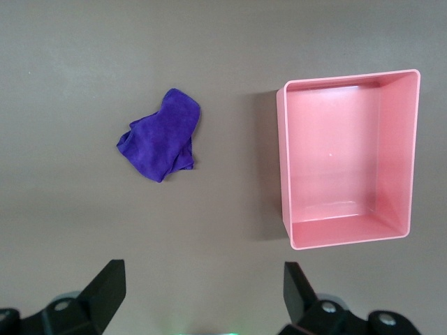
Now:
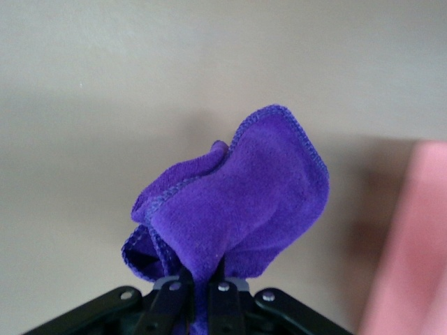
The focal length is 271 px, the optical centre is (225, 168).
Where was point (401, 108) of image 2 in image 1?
[260, 76]
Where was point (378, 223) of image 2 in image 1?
[268, 139]
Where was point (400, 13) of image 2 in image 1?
[244, 31]
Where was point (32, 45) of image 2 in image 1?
[66, 81]
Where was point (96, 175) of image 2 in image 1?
[111, 145]
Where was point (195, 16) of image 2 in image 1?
[147, 51]
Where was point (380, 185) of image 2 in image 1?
[262, 118]
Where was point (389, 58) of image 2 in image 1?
[246, 53]
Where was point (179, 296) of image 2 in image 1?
on the gripper
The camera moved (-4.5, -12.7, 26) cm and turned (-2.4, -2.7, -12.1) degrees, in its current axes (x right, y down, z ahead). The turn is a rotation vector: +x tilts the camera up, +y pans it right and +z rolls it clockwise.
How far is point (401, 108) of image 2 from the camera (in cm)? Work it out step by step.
Same point in image 1: (260, 76)
Lens distortion: small
With the camera's turn undone = (260, 76) rotated by (2.4, 2.7, 12.1) degrees = (294, 73)
Disparity in x = 294 - 401 = -107 px
Pixels from centre = 294 - 225 = 69 px
Depth = (focal length × move right - pixels from centre × move ahead) / disparity = (271 × (-4.5) - 69 × 26) / (-107) = (-1219.5 - 1794) / (-107) = -3013.5 / (-107) = 28.2 cm
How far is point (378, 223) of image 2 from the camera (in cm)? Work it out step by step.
Same point in image 1: (268, 139)
Lens distortion: small
With the camera's turn undone = (268, 139) rotated by (2.4, 2.7, 12.1) degrees = (288, 138)
Disparity in x = 288 - 378 = -90 px
Pixels from centre = 288 - 225 = 63 px
Depth = (focal length × move right - pixels from centre × move ahead) / disparity = (271 × (-4.5) - 63 × 26) / (-90) = (-1219.5 - 1638) / (-90) = -2857.5 / (-90) = 31.8 cm
